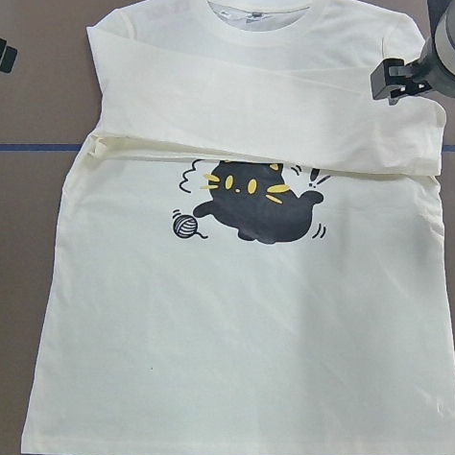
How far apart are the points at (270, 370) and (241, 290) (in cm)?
10.4
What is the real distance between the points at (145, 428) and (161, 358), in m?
0.08
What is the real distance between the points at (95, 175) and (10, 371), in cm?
26.7
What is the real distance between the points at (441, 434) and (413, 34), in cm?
54.5
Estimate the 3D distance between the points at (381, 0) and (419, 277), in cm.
42.3
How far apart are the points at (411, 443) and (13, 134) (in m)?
0.64
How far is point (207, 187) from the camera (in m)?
0.88
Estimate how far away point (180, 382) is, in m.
0.79
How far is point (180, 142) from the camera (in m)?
0.89
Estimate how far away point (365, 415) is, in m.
0.78
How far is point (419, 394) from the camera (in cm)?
78.5
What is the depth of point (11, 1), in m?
0.97
